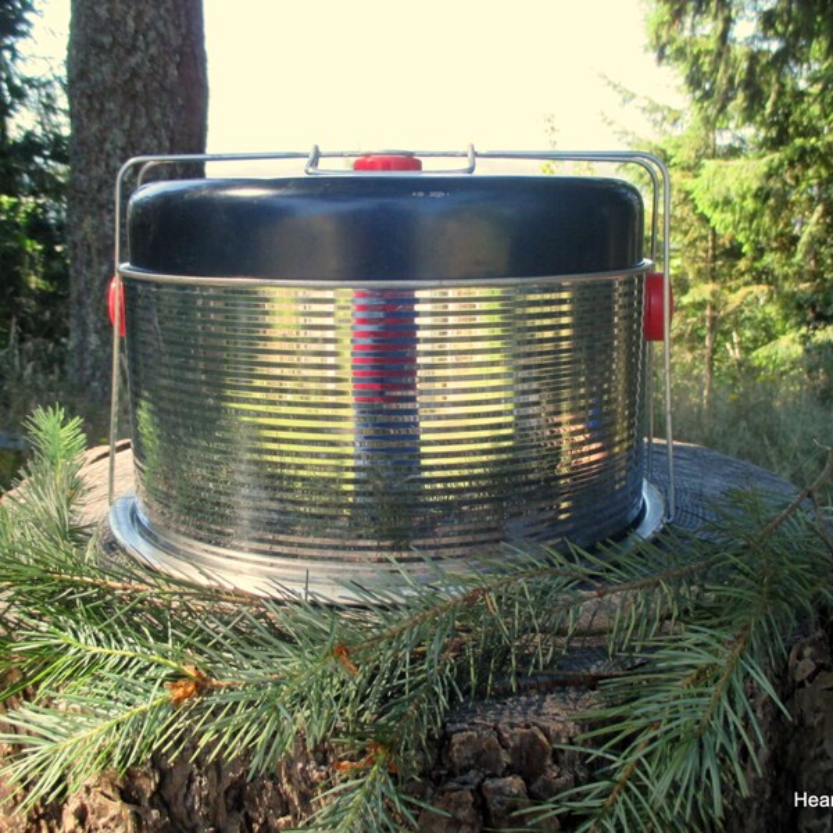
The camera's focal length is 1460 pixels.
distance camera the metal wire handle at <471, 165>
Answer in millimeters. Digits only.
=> 783
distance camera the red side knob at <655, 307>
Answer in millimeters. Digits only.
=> 865
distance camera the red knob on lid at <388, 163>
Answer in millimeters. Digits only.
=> 797
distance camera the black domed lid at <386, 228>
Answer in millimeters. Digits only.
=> 729
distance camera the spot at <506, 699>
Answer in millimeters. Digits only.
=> 722
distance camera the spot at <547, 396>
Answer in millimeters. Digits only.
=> 773
